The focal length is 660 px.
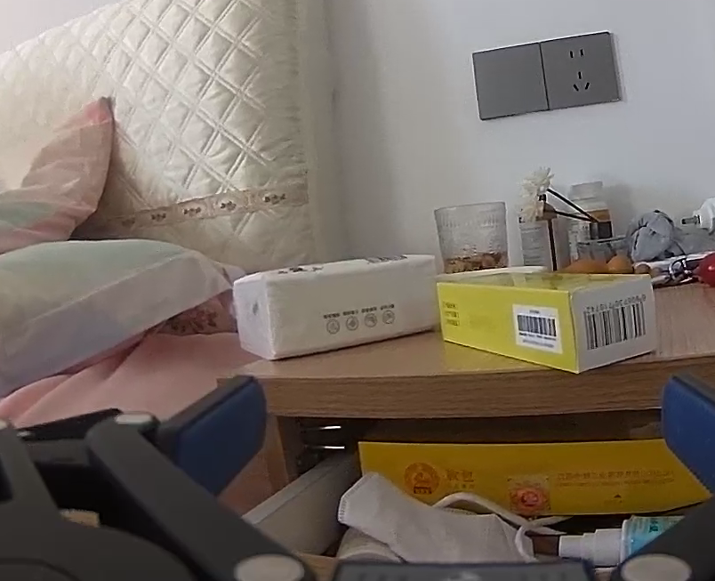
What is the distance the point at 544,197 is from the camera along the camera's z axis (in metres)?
0.665

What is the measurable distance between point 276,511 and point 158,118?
58.6cm

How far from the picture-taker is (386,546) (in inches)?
14.12

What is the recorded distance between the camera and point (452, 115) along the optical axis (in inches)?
30.76

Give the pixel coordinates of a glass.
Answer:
(472, 236)

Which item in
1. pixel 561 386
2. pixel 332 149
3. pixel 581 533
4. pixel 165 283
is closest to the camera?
pixel 561 386

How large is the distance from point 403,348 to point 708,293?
238 millimetres

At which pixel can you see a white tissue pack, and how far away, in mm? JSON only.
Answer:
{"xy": [333, 315], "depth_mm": 452}

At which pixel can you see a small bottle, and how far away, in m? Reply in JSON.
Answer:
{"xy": [622, 536], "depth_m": 0.324}

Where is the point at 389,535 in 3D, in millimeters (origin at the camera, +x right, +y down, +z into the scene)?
(14, 139, 357)

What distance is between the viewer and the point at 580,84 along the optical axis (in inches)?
27.93

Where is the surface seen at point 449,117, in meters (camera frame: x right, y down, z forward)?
(0.110, -0.212, 0.783)

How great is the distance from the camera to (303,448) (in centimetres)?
44.9

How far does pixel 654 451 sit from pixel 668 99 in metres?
0.484

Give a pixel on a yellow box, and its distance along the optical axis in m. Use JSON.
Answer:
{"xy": [533, 474], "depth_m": 0.377}

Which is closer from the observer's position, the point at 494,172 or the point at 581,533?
the point at 581,533

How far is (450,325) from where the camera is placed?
424 millimetres

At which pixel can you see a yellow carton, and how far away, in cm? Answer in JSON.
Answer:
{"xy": [542, 318], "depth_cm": 31.3}

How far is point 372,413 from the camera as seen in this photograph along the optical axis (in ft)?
1.193

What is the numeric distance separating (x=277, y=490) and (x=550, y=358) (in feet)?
0.722

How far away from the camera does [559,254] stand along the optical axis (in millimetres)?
699

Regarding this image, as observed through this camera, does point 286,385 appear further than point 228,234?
No

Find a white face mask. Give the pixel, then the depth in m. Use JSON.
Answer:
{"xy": [417, 518], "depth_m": 0.368}
